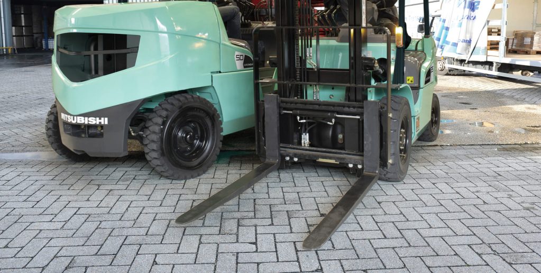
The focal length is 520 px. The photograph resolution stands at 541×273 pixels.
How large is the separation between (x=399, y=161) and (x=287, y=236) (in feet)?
5.04

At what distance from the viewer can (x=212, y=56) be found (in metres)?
5.11

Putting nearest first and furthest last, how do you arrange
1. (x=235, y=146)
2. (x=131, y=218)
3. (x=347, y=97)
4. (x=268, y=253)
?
(x=268, y=253) < (x=131, y=218) < (x=347, y=97) < (x=235, y=146)

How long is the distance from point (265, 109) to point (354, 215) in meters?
1.43

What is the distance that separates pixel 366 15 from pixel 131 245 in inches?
106

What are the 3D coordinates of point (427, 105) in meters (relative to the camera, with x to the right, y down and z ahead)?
(1.75, -0.34, 5.78)

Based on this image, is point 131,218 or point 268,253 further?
point 131,218

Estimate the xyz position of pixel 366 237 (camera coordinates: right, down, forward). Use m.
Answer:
(0.66, 0.70, 3.58)

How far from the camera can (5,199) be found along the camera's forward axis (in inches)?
176

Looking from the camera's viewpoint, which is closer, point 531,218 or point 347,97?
point 531,218

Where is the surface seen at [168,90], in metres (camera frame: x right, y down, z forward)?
(-0.93, -0.42, 4.75)

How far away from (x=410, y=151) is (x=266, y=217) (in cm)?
176

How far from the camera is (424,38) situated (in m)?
5.90

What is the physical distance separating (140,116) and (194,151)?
0.62 m

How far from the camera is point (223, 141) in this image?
6.59 metres

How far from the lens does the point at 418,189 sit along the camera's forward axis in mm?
4613

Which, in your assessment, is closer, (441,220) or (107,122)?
(441,220)

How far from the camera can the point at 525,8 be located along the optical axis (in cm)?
1370

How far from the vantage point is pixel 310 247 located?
3.31 metres

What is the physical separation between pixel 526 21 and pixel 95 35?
12.4 meters

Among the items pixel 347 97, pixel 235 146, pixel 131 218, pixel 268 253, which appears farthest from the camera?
pixel 235 146

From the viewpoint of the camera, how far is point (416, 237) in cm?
356

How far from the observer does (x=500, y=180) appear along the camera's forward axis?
15.9 feet
